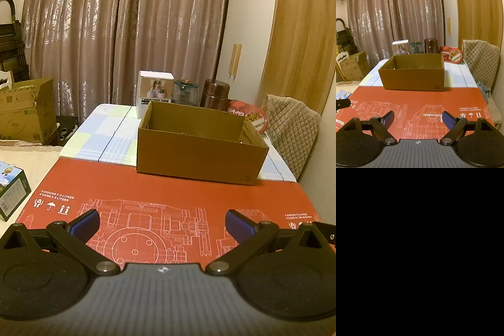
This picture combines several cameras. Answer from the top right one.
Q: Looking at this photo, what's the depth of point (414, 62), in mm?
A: Close to 645 millimetres.
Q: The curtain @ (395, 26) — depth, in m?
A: That's 1.360 metres.
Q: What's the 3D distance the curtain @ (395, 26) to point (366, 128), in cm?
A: The distance is about 166.9 centimetres.
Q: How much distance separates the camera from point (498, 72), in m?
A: Maybe 0.790 metres.
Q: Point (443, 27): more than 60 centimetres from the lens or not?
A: yes
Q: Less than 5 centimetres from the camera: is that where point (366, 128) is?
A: no
